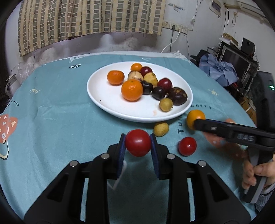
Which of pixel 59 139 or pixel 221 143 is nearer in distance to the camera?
pixel 59 139

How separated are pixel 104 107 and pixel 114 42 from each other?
93.4 cm

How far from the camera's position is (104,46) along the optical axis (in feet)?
2.733

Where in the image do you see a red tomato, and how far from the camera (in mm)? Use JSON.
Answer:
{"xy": [137, 142], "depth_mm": 101}

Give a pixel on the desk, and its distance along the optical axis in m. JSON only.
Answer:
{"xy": [52, 120], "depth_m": 0.163}

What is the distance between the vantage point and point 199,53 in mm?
924

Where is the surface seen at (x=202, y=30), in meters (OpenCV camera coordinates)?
(0.817, -0.994, 0.850)

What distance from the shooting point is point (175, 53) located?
572mm

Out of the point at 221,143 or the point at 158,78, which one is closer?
the point at 221,143

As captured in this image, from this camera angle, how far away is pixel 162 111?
211mm

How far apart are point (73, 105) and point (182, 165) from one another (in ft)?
0.741

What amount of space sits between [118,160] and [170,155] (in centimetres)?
4.2

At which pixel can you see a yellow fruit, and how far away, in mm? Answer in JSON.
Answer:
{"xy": [161, 129], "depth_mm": 168}

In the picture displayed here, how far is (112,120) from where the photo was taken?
190 millimetres

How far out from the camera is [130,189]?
109mm

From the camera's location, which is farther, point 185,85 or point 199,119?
point 185,85

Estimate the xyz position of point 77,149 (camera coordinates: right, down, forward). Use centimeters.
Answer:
(-9.5, 6.3, 13.8)

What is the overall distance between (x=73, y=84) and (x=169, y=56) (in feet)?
1.670

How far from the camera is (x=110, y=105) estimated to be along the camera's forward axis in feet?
0.685

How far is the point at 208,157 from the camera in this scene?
0.146m
